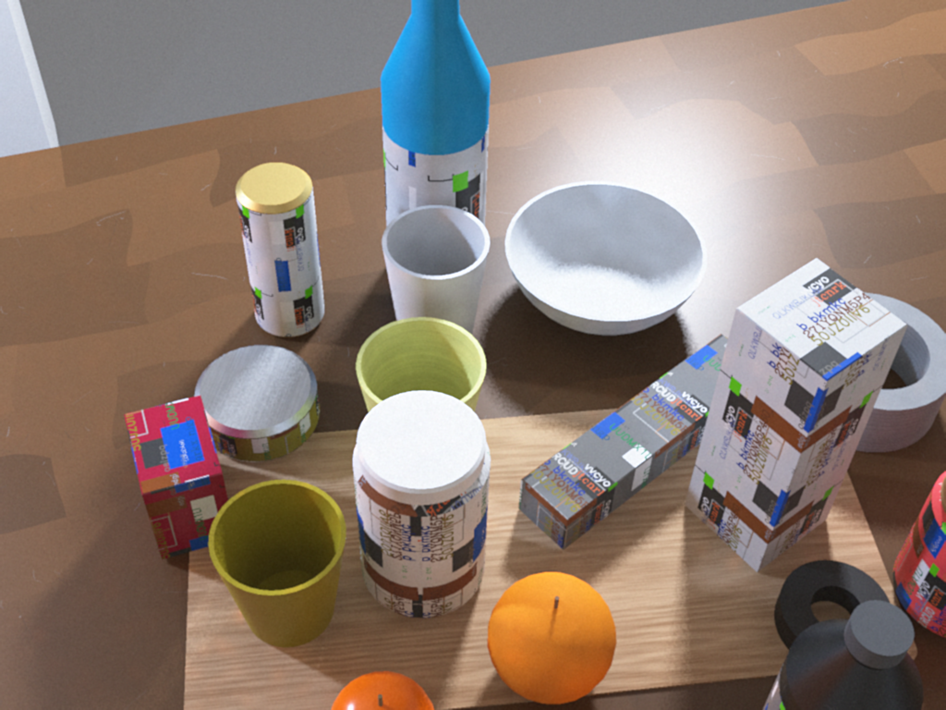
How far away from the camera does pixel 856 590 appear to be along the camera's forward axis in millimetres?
785

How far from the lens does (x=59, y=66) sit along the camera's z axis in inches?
94.82

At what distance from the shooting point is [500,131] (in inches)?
43.95

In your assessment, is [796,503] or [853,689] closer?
[853,689]

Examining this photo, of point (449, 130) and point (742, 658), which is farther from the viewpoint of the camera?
point (449, 130)

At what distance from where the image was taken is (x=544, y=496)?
80.7cm

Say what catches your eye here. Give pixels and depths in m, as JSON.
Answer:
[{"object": "bowl", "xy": [605, 256], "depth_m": 1.004}, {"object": "box", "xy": [624, 450], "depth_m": 0.834}]

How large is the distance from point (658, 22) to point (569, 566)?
6.395ft

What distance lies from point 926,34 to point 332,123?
0.60 meters

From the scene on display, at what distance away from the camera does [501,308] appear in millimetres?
971

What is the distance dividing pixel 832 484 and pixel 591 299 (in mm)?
257

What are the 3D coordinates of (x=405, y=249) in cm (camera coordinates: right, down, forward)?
(-4.9, -7.7, 90.1)

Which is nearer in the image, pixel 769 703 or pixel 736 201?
pixel 769 703

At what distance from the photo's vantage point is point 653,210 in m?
0.99

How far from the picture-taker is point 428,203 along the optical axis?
2.930 ft

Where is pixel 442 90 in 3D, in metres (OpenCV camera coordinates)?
(-0.021, -0.177, 0.826)

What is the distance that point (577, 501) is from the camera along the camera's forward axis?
806 millimetres

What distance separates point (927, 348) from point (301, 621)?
481mm
